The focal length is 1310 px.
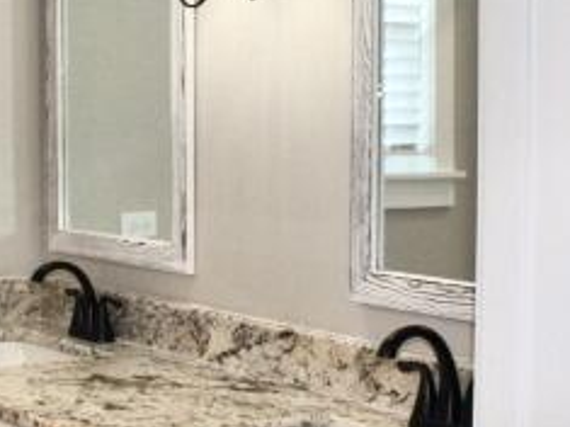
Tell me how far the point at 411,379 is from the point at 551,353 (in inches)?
32.9

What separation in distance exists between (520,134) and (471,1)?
0.77m

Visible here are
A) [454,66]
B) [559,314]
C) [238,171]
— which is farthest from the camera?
[238,171]

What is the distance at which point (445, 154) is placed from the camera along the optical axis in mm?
2446

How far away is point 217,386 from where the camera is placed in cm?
272

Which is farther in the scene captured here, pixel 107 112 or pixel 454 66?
pixel 107 112

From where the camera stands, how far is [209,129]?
3.00 meters

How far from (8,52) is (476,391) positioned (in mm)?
2155

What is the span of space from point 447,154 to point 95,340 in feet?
3.84

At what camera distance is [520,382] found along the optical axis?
1.69 meters

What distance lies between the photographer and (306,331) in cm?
273

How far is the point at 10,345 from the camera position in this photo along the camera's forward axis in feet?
11.2

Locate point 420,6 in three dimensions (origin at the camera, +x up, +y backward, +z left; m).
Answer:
(0.39, -2.47, -0.25)

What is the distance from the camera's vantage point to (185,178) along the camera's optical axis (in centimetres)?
307

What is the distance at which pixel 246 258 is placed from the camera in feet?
9.57

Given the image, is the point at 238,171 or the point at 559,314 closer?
the point at 559,314

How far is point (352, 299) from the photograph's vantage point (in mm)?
2628

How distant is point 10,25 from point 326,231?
4.26ft

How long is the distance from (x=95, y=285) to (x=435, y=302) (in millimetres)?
1255

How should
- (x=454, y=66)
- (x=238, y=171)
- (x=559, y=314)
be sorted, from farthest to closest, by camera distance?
(x=238, y=171)
(x=454, y=66)
(x=559, y=314)

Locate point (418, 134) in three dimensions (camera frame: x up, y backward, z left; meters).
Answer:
(0.15, -2.49, -0.25)

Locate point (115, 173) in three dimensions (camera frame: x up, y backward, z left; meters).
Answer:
(0.10, -3.32, 0.43)

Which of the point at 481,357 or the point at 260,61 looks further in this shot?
the point at 260,61
